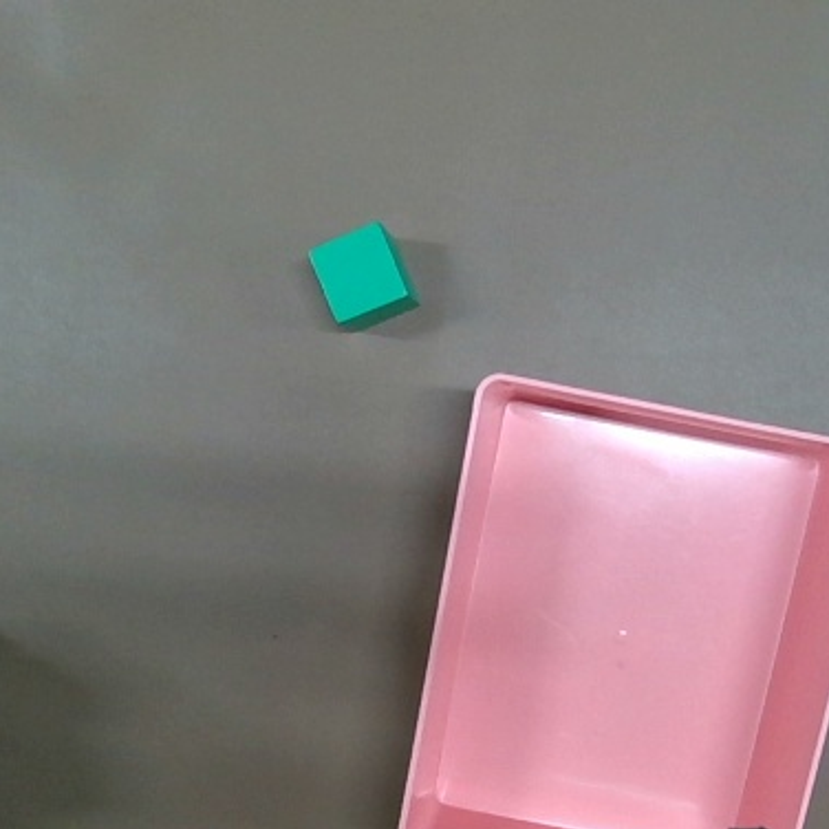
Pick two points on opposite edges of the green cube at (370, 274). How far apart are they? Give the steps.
True size ~ 5.0 cm
Edge pixels: (326, 293), (399, 262)
Size in the image = sqrt((399 - 326)**2 + (293 - 262)**2) = 79 px
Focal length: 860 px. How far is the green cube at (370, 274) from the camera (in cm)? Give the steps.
Distance from the camera = focal length * true size / size in the image = 860 * 5.0 / 79 = 54.4 cm
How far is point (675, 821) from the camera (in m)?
0.619
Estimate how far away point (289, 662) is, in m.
0.615
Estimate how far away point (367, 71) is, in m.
0.557
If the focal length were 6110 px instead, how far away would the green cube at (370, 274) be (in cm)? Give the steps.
Distance from the camera = focal length * true size / size in the image = 6110 * 5.0 / 79 = 386.7 cm
